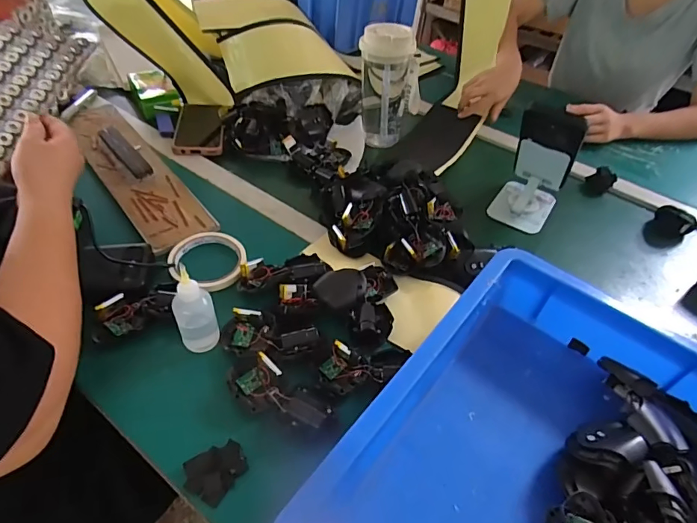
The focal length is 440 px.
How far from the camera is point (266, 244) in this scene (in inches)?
22.86

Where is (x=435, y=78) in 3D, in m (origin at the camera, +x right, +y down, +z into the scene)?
(0.204, -0.432, 1.044)

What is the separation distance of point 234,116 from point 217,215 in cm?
25.0

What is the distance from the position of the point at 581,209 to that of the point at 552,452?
1.518 feet

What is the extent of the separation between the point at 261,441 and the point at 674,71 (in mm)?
1112

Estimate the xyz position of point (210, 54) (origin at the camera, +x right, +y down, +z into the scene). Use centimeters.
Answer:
(-25.1, -37.7, 80.6)

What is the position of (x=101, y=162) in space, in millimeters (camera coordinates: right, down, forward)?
(-373, -150, 670)

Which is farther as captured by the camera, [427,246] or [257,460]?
[427,246]

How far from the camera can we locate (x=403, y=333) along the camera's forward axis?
49.8cm

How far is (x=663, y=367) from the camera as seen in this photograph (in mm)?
431

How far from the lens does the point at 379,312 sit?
1.640 feet

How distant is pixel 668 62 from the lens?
939mm

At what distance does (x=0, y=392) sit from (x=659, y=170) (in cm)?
99.4

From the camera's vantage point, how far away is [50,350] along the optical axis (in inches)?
13.73

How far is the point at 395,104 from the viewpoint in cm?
75.1

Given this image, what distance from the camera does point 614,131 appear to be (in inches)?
33.69

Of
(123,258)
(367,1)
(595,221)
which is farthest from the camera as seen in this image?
(367,1)

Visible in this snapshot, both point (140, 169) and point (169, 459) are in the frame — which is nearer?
point (169, 459)

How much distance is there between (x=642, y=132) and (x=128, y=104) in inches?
39.44

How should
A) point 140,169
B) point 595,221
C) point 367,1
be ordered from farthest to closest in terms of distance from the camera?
point 367,1 > point 595,221 > point 140,169

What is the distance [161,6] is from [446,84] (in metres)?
0.609

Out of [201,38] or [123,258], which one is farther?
[201,38]

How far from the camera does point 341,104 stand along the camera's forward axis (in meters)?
0.811
